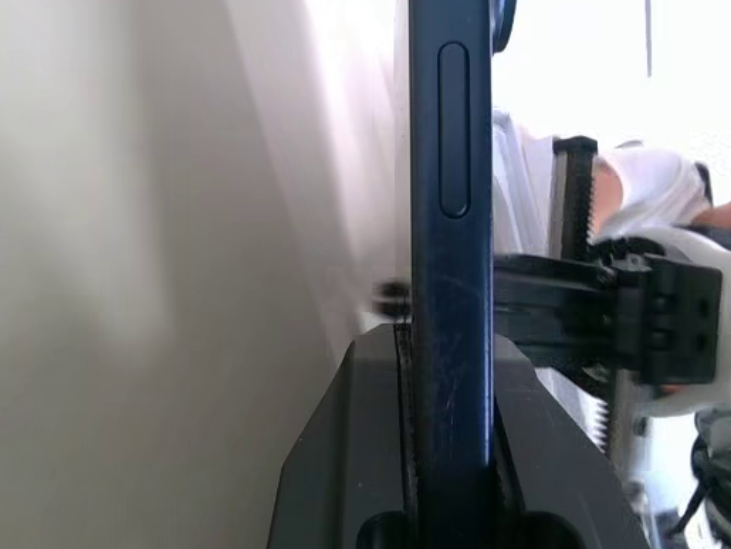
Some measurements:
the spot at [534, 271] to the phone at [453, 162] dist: 3.8 inches.
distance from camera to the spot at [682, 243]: 6.9 inches.
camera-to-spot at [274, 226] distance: 5.0 inches.
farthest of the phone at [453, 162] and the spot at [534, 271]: The spot at [534, 271].
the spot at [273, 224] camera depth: 5.0 inches.
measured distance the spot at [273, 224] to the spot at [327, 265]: 0.9 inches.
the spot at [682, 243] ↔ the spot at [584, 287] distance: 1.6 inches.
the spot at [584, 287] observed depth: 6.3 inches.
